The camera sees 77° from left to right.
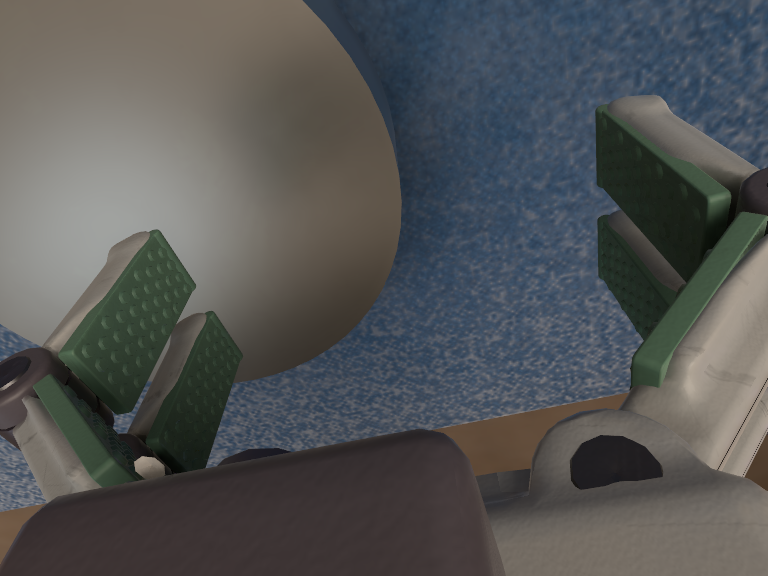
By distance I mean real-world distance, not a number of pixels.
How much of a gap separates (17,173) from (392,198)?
0.454ft

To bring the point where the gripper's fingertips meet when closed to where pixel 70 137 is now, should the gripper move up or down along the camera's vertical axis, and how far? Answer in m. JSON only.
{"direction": "up", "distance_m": 0.043}

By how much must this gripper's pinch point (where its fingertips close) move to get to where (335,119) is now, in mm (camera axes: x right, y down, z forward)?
(-18, -48, 33)

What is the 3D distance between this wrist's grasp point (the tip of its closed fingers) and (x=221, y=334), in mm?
58

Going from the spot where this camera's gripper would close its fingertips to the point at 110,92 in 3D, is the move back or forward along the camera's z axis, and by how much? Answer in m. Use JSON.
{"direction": "forward", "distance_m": 0.026}

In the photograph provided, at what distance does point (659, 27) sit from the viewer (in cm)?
19.4

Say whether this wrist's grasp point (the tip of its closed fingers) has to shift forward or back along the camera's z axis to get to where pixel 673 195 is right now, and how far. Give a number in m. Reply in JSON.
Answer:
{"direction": "back", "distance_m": 0.049}

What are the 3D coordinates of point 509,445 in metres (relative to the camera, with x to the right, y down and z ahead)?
(0.101, 0.127, 0.392)

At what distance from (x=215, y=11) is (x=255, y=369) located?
0.159 m

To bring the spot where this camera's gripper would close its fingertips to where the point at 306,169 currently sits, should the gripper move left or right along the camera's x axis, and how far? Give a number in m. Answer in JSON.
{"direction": "left", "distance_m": 0.030}

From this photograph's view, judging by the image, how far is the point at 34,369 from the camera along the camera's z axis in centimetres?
9.1

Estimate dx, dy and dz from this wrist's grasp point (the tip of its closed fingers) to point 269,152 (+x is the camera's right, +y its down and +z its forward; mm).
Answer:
(-43, -39, 40)

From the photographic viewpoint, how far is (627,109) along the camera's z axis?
0.103 metres

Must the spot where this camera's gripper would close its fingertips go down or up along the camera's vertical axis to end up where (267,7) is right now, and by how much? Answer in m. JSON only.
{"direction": "up", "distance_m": 0.075}

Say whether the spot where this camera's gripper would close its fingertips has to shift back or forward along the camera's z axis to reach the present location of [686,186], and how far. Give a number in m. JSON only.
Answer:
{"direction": "back", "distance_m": 0.054}

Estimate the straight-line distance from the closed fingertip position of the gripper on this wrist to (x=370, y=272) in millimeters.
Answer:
74

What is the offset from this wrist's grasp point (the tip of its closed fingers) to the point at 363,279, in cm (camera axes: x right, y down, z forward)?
(-1.0, 0.6, 7.6)

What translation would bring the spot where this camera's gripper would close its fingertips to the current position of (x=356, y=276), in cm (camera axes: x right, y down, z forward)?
(-1.3, 0.5, 7.5)

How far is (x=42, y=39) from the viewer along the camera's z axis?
0.152m

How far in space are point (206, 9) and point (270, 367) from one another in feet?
0.518
